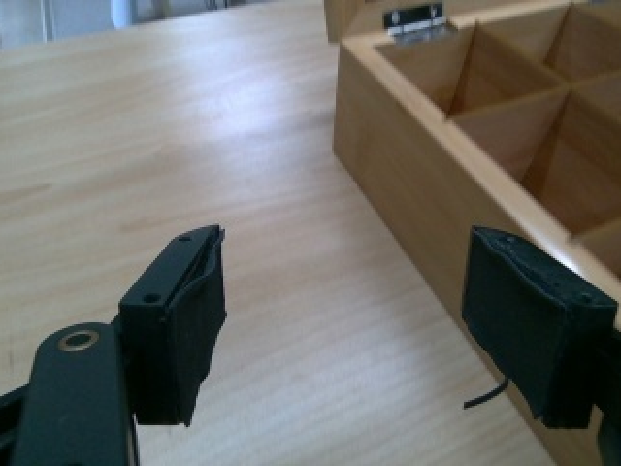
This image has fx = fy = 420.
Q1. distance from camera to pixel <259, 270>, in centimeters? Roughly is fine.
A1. Close to 22 cm.

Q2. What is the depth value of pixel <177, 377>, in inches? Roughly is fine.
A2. 3 in from the camera.

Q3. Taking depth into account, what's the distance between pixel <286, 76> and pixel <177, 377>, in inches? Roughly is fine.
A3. Around 12 in, point to point.

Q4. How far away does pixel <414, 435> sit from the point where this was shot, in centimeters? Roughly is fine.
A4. It's about 17 cm away.

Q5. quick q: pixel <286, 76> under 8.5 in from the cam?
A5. Nope

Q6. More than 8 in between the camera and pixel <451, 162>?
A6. Nope

